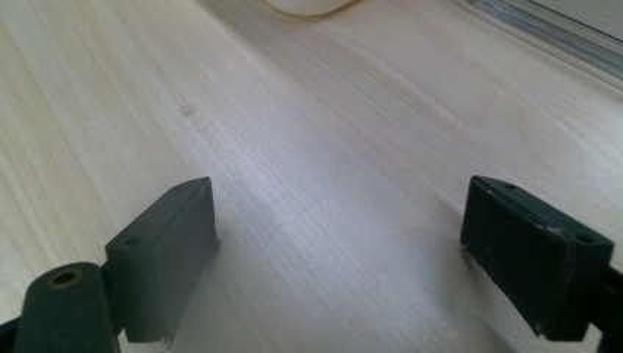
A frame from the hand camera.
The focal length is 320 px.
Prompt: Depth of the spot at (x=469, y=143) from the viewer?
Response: 4.7 inches

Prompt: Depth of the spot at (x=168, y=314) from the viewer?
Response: 2.5 inches

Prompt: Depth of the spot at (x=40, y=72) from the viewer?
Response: 5.5 inches

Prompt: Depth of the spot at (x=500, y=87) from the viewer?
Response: 5.2 inches

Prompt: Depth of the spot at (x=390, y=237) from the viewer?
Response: 4.0 inches

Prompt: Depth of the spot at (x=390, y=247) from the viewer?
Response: 3.9 inches

